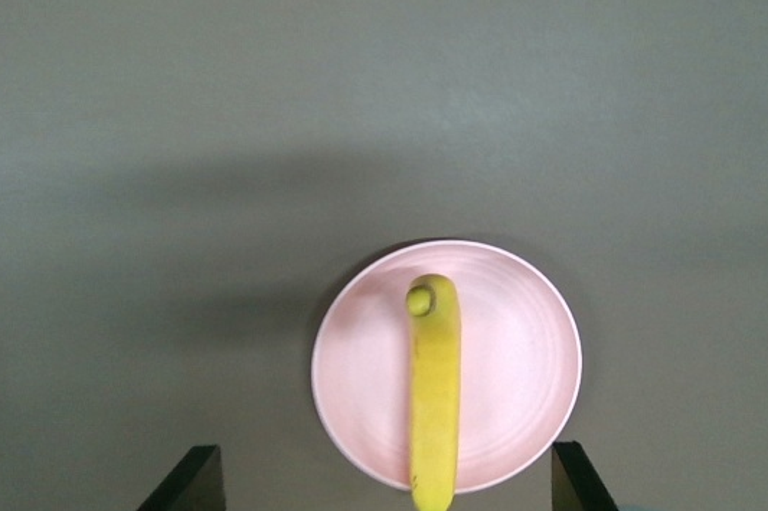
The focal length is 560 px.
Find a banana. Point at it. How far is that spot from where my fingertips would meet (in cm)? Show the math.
Where the fingertips would meet: at (387, 452), depth ≈ 16.4 cm
Banana: at (434, 392), depth ≈ 36.5 cm
Forward = object depth - fingertip depth = 36.5 - 16.4 = 20.1 cm
Right of the fingertips ≈ 1.7 cm
Down from the fingertips ≈ 3.3 cm
Distance = sqrt(forward^2 + right^2 + down^2) = sqrt(20.1^2 + 1.7^2 + 3.3^2) = 20.4 cm
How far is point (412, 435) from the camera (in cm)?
38.0
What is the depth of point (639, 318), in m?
0.425
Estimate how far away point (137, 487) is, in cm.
42.5
